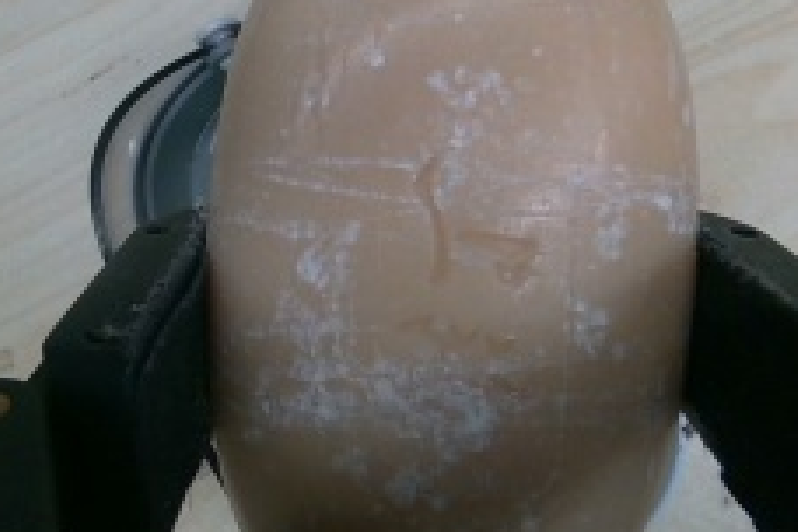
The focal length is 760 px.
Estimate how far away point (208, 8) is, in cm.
20.4
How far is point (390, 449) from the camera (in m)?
0.077
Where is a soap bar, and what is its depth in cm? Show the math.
Location: (453, 194)
Edge pixels: (211, 260), (691, 260)
Size in the image = 691 - 211 = 480 px
Physical size ≈ 5.1 cm
Depth = focal length * physical size / size in the image = 760 * 5.1 / 480 = 8.1 cm
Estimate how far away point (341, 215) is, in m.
0.075
